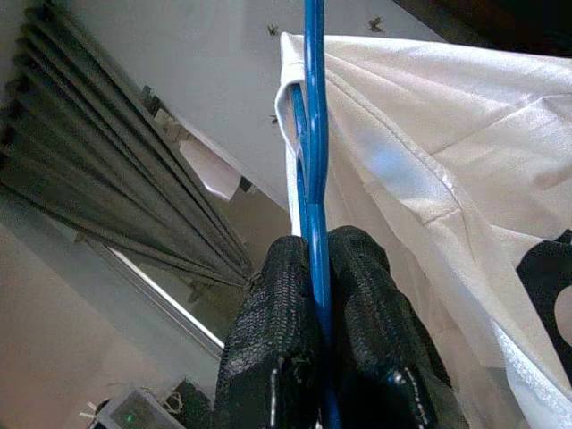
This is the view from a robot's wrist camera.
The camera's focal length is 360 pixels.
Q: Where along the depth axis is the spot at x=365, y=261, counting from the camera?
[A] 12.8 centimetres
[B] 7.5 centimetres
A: [B] 7.5 centimetres
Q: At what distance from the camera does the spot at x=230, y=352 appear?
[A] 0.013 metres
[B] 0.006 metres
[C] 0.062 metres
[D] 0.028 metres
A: [C] 0.062 metres
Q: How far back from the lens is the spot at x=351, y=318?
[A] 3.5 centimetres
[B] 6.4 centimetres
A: [B] 6.4 centimetres
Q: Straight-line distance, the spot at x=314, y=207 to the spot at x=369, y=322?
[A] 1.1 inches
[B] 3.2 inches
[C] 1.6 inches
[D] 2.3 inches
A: [A] 1.1 inches
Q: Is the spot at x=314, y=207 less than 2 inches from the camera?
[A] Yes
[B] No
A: [B] No
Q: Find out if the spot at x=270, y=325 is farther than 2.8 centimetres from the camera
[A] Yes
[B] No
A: [A] Yes
